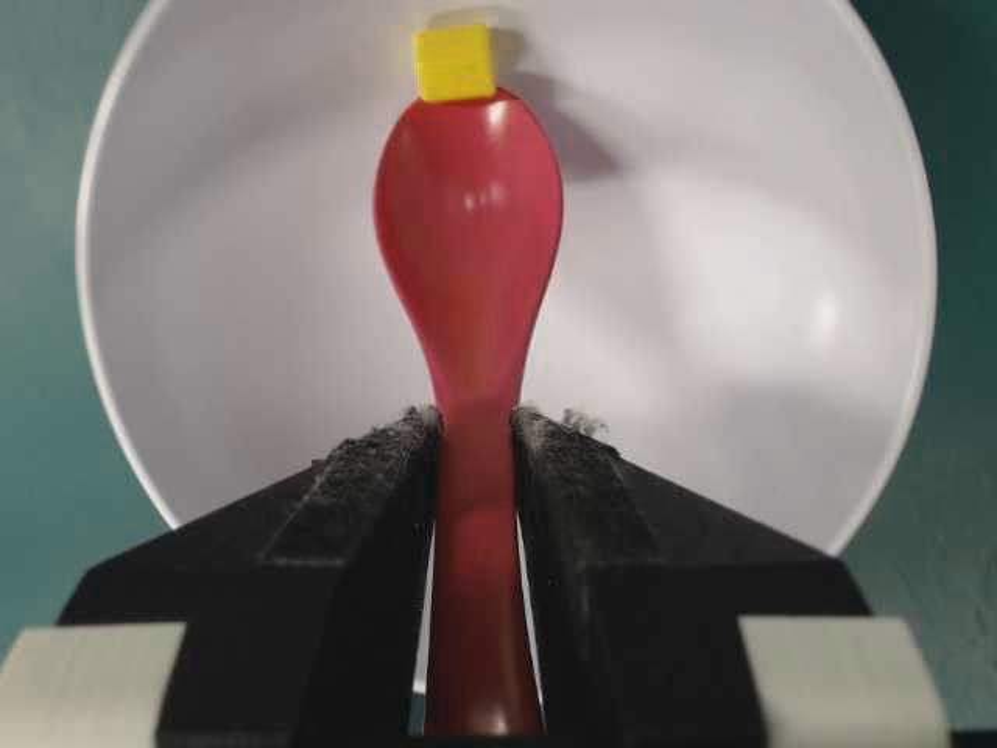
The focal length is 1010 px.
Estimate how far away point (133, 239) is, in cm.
19.0
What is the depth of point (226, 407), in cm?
21.0
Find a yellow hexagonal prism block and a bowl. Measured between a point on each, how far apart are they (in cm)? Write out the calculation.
Yellow hexagonal prism block: at (454, 63), depth ≈ 18.0 cm
Bowl: at (748, 281), depth ≈ 20.4 cm
Offset across the image ≈ 6.9 cm
Depth offset = 20.4 - 18.0 = 2.4 cm
Straight-line distance = √(offset across the image² + depth offset²) = √(6.9² + 2.4²) = 7.3 cm
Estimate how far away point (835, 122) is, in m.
0.168
